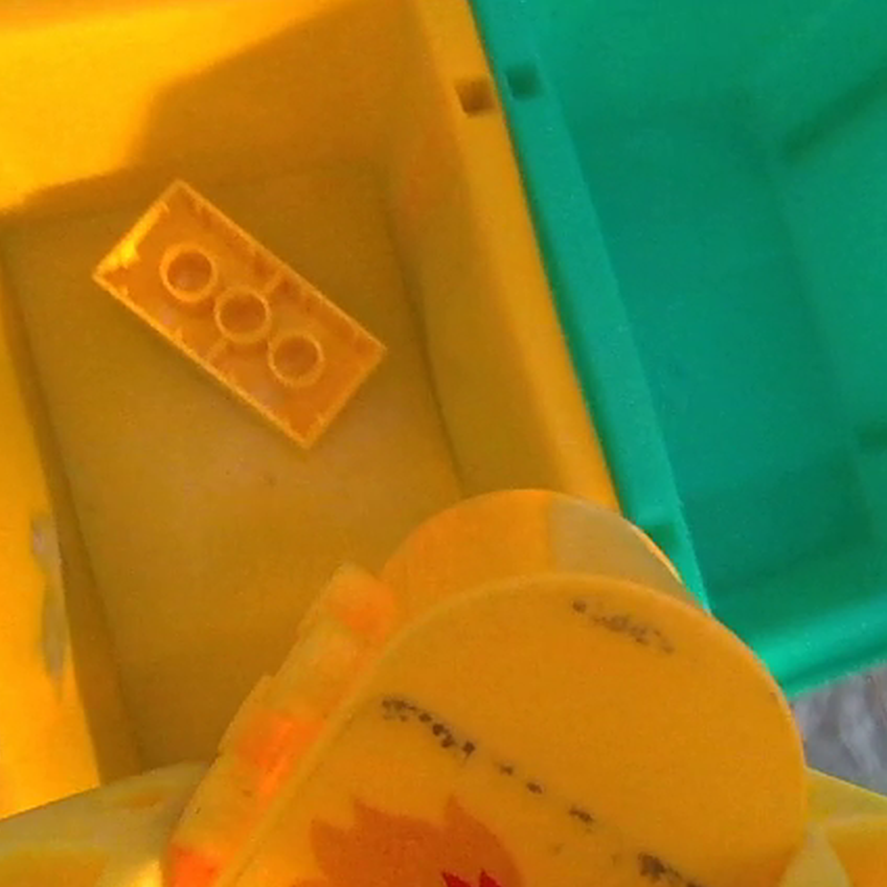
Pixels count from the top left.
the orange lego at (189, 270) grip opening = 3.2 cm
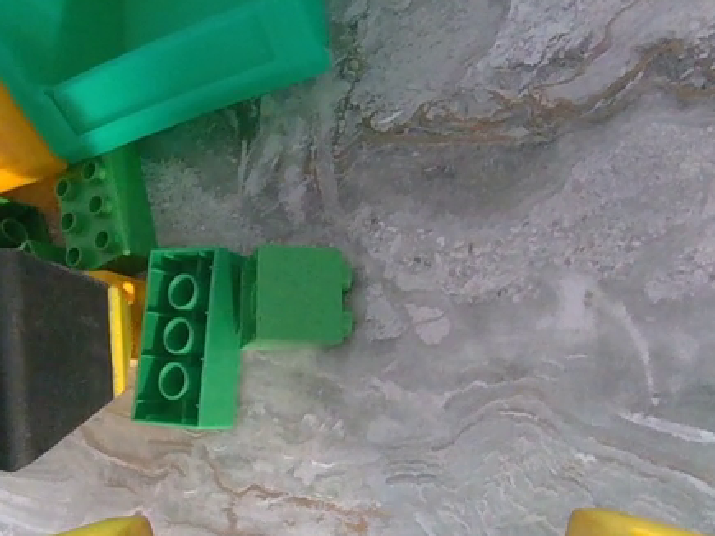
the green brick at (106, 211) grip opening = 3.6 cm
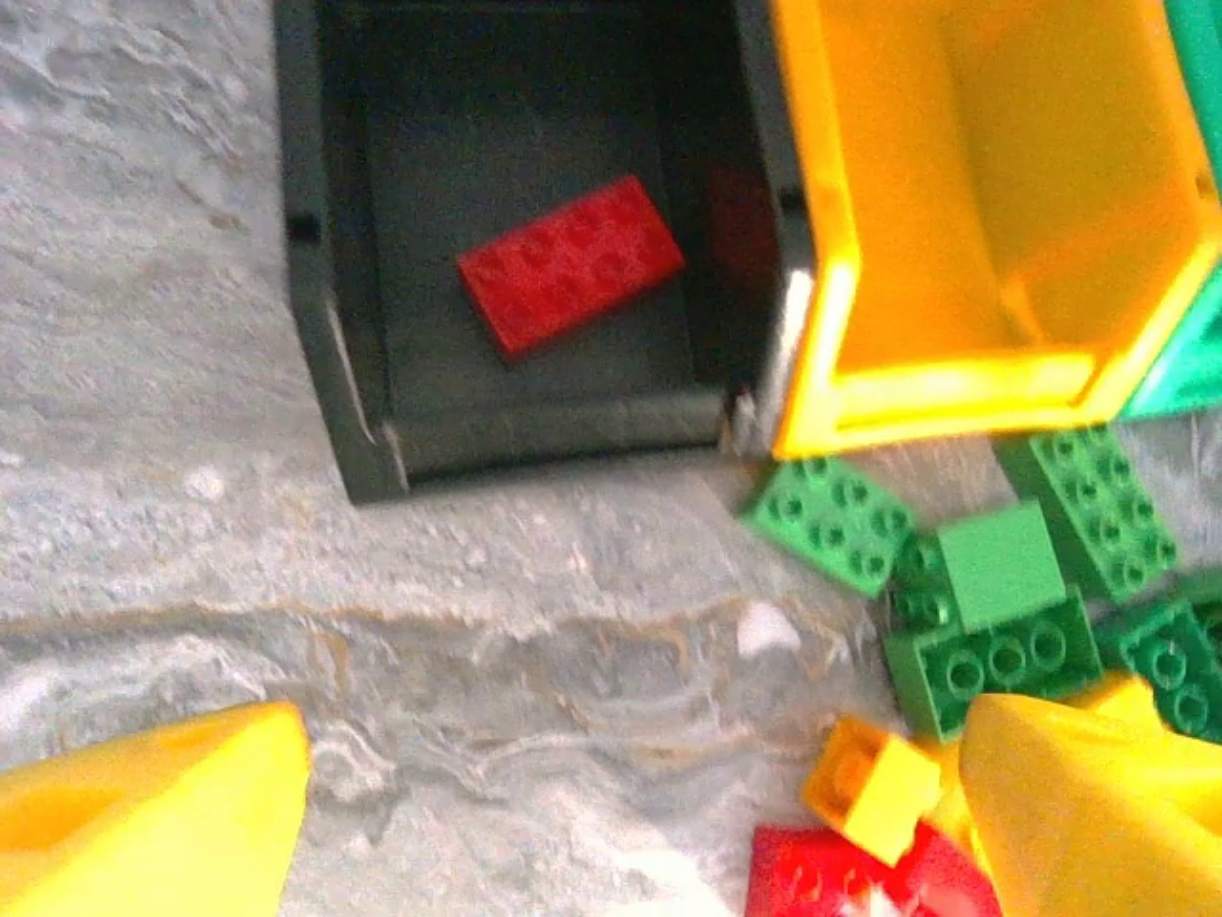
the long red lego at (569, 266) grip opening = 3.5 cm
